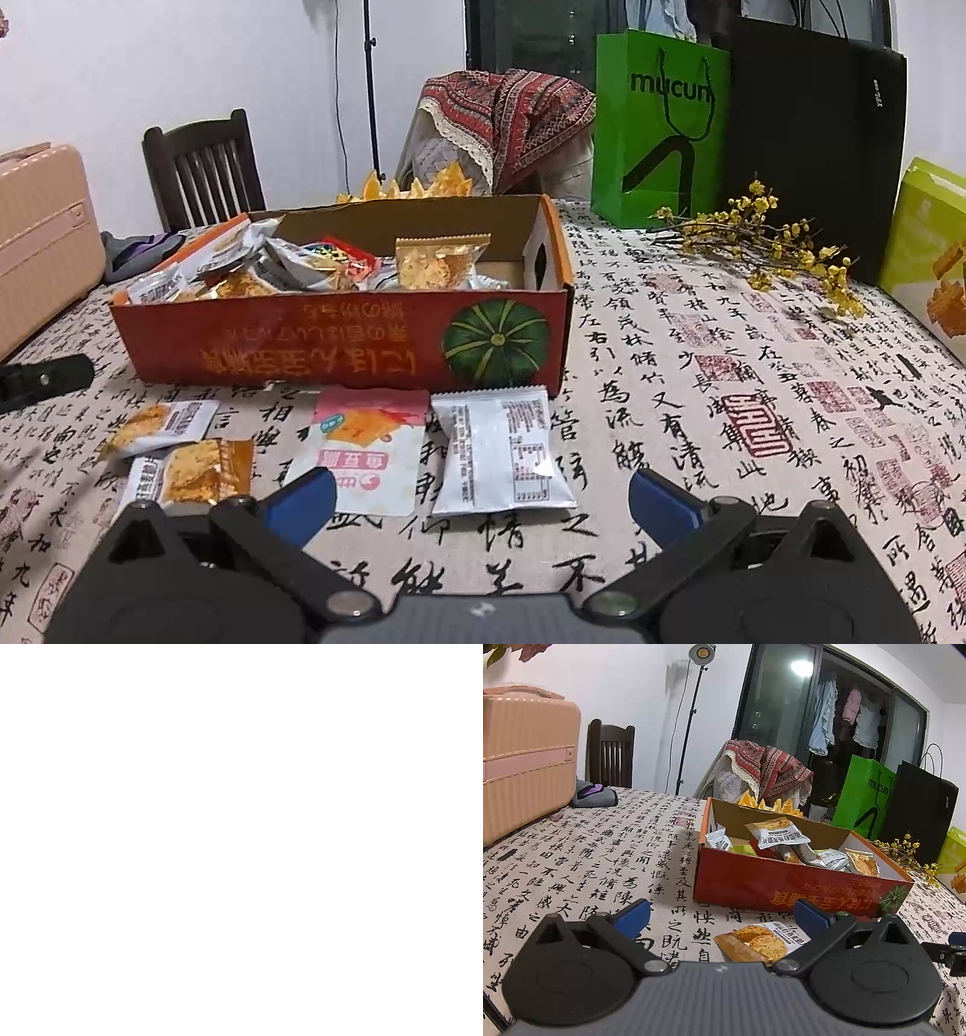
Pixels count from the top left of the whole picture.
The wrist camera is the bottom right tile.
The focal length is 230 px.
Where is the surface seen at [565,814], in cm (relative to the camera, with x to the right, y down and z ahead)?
(-32.4, -6.2, 38.0)

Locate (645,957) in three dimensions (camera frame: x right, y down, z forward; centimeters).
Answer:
(-2.5, 3.6, 6.3)

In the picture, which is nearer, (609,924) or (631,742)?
(609,924)

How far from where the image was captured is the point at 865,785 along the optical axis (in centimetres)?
55.8

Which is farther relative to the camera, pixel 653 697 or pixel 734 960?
pixel 653 697

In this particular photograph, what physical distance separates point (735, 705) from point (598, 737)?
1424 millimetres

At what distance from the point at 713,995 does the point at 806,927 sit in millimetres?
85

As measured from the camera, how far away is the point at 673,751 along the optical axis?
65.78 inches

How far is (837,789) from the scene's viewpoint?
3.040 metres

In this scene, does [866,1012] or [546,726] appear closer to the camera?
[866,1012]

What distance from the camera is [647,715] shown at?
49.37 inches

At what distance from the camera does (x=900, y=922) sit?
0.074 m

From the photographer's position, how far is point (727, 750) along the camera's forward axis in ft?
3.846

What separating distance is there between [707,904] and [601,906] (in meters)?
0.119

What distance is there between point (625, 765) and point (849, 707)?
8.709 feet

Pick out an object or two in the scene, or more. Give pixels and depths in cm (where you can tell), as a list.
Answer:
- open red cardboard box (754,885): 23.9 cm
- grey pouch (594,796): 48.3 cm
- orange-and-white cracker packet (761,941): 19.1 cm
- pink suitcase (525,764)

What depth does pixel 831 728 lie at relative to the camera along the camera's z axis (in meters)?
2.258

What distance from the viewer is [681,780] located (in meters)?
1.755
